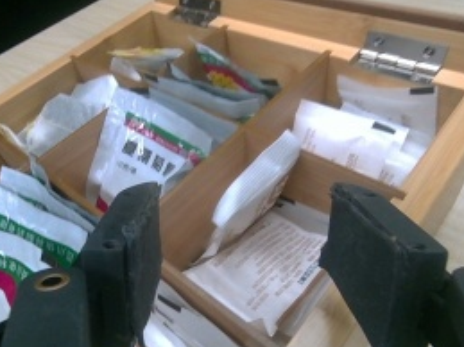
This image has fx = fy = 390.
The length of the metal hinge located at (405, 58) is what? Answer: ~37 mm
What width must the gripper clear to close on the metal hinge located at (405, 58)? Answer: ~18 mm
